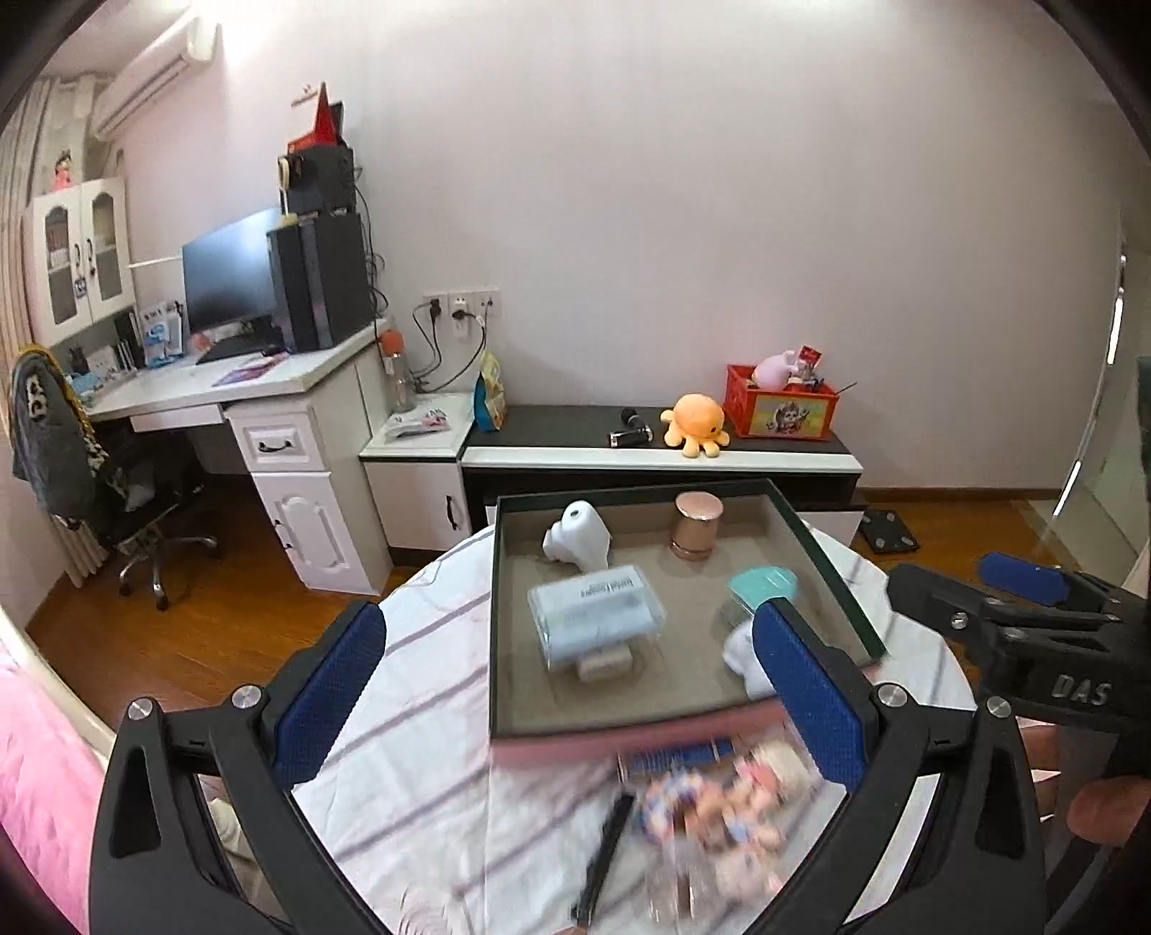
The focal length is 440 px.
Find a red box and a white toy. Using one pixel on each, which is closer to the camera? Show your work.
Red box: pixel (757, 413), depth ≈ 122.1 cm
White toy: pixel (577, 537), depth ≈ 37.9 cm
Comparison: 37.9 < 122.1
Answer: white toy
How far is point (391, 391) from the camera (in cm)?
132.4
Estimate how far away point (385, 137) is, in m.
0.993
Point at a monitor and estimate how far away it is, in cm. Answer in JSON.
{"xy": [225, 264], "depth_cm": 103.9}
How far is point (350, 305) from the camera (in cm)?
110.5
